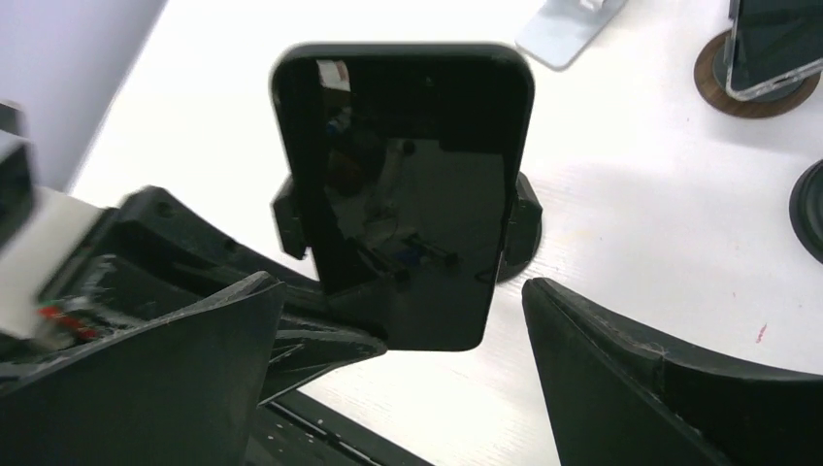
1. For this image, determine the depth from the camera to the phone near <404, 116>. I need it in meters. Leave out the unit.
0.120
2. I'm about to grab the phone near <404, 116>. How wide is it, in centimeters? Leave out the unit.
7.3
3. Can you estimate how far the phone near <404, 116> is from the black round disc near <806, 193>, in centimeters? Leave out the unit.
39.3
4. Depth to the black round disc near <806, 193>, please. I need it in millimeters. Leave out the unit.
338
